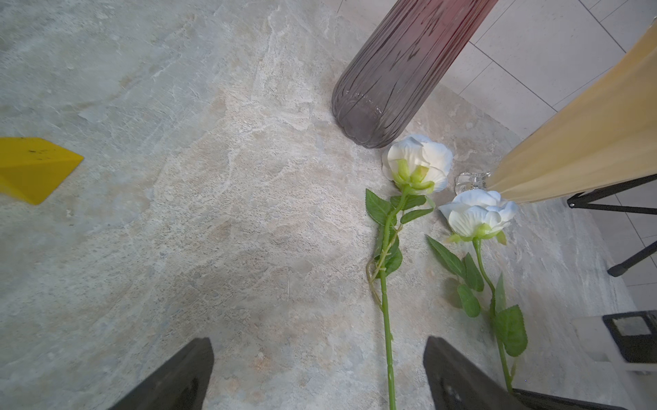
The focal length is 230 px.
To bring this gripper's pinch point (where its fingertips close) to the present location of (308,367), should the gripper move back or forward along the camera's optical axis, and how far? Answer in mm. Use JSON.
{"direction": "forward", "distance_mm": 78}

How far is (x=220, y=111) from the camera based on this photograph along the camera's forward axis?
0.229m

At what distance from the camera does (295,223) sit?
8.52 inches

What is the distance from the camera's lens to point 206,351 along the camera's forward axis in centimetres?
8.7

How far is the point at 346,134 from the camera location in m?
0.294

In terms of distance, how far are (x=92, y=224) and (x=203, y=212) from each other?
2.62 inches

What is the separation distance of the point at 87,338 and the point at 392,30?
322mm

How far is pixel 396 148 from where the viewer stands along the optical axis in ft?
0.903

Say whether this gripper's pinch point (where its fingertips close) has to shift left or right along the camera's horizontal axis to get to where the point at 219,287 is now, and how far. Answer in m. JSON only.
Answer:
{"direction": "left", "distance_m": 0.074}

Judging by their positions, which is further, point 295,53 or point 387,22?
point 295,53

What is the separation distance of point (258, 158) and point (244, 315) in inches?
5.27

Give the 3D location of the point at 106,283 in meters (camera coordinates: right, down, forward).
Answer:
(-0.134, 0.041, 0.145)

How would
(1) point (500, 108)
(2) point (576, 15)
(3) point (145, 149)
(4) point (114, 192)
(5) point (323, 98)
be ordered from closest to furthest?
(4) point (114, 192), (3) point (145, 149), (5) point (323, 98), (2) point (576, 15), (1) point (500, 108)

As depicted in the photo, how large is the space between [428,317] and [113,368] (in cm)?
25.6

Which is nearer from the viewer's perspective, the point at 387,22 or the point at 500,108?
the point at 387,22

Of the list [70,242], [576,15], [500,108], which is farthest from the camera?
[500,108]

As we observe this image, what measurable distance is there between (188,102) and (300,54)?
0.176 m

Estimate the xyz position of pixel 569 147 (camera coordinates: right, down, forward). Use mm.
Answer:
(265, -66, 244)

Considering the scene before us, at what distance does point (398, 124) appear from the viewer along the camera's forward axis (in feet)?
0.896

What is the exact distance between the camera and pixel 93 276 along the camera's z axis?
14.3cm

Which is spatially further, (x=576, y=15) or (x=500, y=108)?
(x=500, y=108)

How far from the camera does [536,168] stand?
0.272 m

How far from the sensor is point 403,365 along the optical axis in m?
0.206

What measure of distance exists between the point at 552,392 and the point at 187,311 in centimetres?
40.9

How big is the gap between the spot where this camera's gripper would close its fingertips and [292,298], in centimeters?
9.7

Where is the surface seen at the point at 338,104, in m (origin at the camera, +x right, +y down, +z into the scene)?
(0.023, -0.126, 0.282)

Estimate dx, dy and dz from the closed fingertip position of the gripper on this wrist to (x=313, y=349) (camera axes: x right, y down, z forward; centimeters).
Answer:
(-0.4, 4.9, 8.5)
